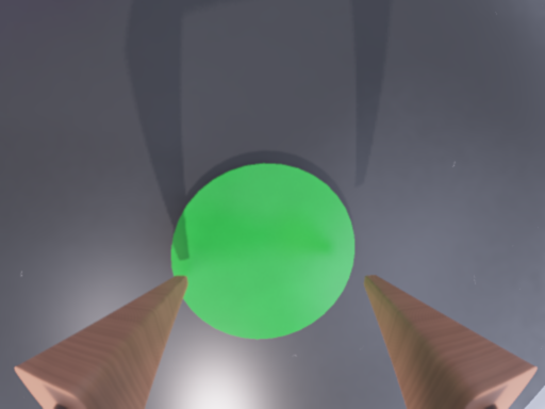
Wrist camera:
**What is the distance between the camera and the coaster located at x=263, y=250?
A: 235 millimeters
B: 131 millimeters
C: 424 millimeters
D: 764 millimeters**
B

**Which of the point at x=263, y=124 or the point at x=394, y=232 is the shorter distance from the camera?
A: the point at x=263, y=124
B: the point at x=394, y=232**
A

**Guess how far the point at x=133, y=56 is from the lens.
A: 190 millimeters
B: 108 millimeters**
B

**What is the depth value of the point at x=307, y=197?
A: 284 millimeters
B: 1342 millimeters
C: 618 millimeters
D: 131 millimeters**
D

